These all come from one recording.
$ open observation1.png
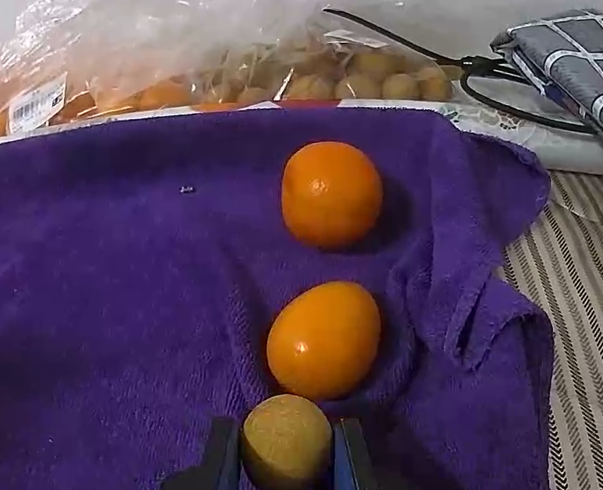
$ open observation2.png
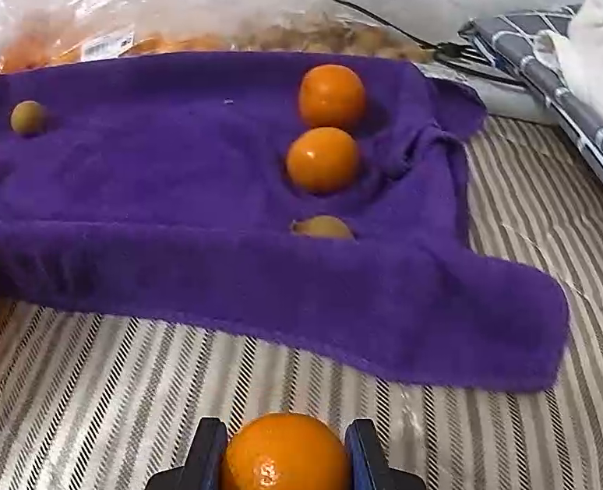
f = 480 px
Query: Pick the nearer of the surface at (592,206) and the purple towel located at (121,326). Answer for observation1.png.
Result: The purple towel located at (121,326)
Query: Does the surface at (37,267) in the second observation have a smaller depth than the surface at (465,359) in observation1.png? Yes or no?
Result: No
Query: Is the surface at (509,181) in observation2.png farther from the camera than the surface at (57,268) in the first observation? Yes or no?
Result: Yes
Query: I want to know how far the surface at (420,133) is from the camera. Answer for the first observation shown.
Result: 20.4 centimeters
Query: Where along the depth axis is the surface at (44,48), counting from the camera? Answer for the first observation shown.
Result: 29.2 centimeters
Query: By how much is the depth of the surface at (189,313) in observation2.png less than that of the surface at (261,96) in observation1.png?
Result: 10.1 centimeters
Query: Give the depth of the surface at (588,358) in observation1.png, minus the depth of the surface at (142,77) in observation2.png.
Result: -17.6 centimeters
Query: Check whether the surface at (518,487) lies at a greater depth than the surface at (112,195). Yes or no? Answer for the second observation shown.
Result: No
